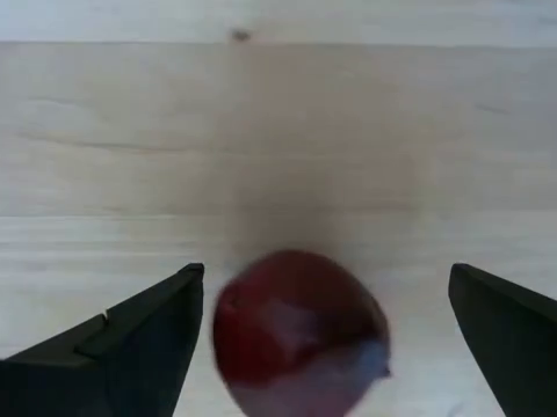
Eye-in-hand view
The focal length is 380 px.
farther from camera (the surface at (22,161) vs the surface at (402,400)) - the surface at (402,400)
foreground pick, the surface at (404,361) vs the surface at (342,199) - the surface at (342,199)
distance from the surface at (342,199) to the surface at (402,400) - 9.1 cm
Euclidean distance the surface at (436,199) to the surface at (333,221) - 3.3 cm
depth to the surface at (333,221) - 11.8 cm
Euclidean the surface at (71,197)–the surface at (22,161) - 1.6 cm
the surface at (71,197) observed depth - 11.5 cm
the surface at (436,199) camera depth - 11.6 cm
